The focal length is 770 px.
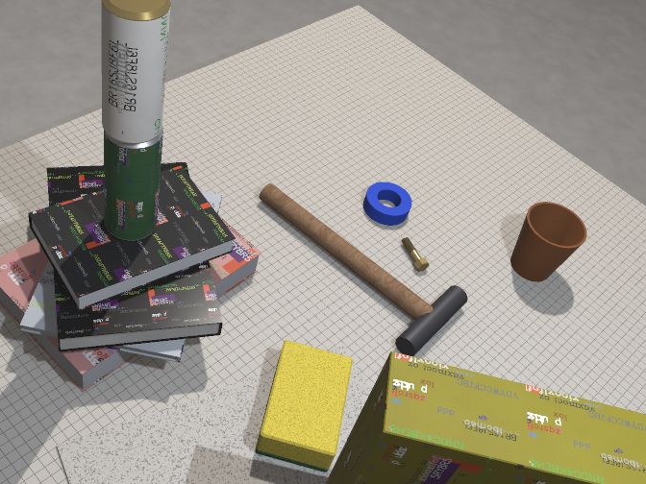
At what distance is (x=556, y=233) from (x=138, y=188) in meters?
0.540

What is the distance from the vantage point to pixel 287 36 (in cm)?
123.3

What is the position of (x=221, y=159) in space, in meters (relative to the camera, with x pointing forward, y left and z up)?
(1.014, 0.134, 0.108)

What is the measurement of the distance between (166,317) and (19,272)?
0.171m

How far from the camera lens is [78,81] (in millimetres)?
2160

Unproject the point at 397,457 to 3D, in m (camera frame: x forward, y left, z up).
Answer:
(0.490, -0.047, -0.136)

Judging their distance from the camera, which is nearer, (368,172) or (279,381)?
(279,381)

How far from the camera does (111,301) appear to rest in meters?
0.753

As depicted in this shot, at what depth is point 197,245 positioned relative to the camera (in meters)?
0.793

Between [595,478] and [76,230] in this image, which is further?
[76,230]

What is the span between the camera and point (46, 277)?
782 millimetres

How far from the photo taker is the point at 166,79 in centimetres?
224.5

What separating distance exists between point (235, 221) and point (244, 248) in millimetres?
80

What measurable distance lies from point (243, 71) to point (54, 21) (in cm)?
142.1

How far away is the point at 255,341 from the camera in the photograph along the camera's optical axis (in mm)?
838

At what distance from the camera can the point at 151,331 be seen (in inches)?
29.43
